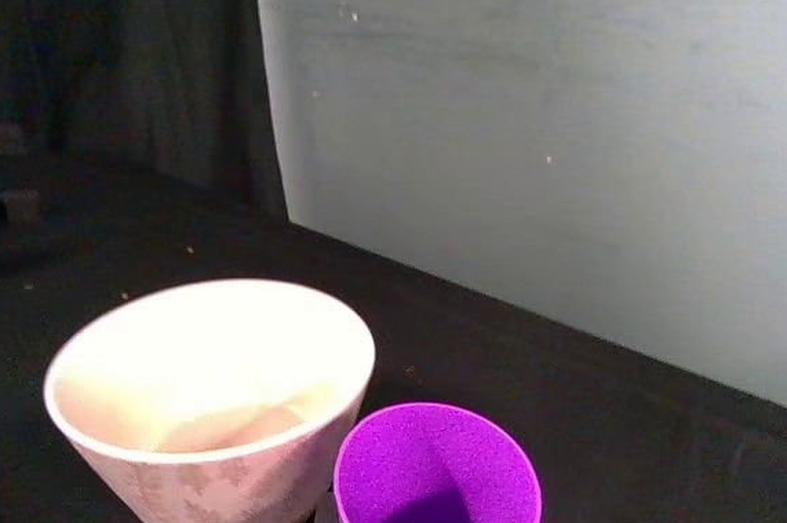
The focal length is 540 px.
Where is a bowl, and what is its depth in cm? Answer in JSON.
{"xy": [215, 401], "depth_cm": 29.8}
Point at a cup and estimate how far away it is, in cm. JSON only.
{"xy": [434, 497], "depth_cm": 17.0}
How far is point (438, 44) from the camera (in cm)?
71.3
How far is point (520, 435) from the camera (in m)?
0.31
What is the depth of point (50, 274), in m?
0.45
